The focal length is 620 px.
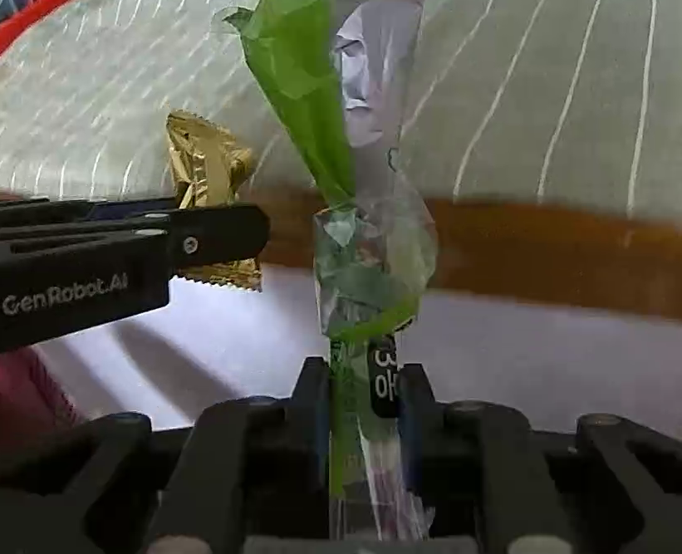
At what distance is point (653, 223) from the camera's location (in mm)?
175

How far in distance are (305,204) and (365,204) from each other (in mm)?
117

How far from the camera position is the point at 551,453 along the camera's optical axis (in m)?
0.08

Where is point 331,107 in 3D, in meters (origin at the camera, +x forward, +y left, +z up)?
(0.122, 0.002, 0.034)

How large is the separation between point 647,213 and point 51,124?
39.3 cm

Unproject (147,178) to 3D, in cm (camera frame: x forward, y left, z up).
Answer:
(29.6, 9.6, 4.8)

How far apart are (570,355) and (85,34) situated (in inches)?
20.72

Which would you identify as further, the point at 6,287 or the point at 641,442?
the point at 6,287

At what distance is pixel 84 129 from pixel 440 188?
266mm

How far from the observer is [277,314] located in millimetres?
416

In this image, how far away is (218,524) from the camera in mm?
63

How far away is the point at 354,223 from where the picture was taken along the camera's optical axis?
129mm

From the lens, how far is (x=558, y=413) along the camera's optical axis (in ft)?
1.17

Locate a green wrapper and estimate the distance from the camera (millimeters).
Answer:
(360,162), 127 millimeters

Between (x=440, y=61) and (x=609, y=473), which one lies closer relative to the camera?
(x=609, y=473)

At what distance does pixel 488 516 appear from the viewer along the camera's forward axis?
0.212ft

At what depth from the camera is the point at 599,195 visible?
18.3cm

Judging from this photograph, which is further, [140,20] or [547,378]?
[140,20]
